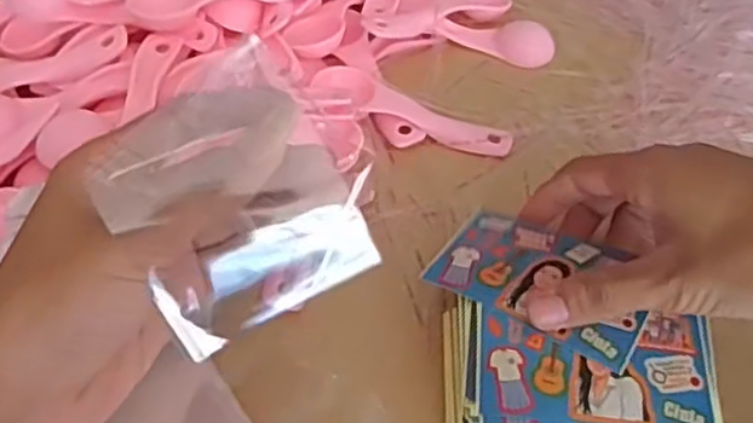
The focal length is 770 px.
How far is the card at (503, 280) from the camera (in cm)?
33.3
